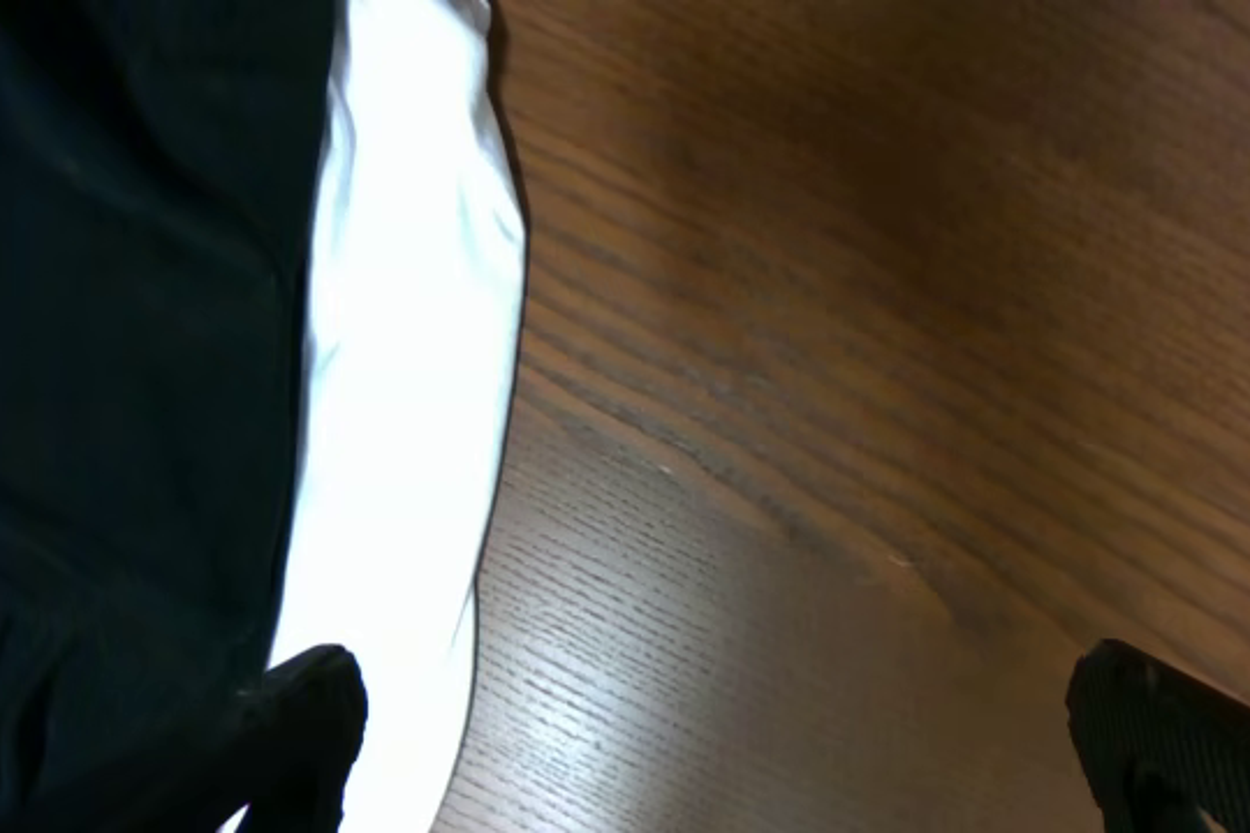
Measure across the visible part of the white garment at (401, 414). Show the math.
True span ≈ 5.8 cm
Edges: (306, 405), (502, 424)
Span in the image = √((502 - 306)² + (424 - 405)²) = 197 px
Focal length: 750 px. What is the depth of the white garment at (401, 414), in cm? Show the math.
Depth = focal length × true span / span in the image = 750 × 5.8 / 197 = 22.1 cm
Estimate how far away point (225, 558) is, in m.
0.223
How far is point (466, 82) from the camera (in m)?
0.213
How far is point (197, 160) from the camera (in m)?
0.206
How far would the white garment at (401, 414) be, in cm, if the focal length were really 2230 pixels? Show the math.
Depth = focal length × true span / span in the image = 2230 × 5.8 / 197 = 65.7 cm
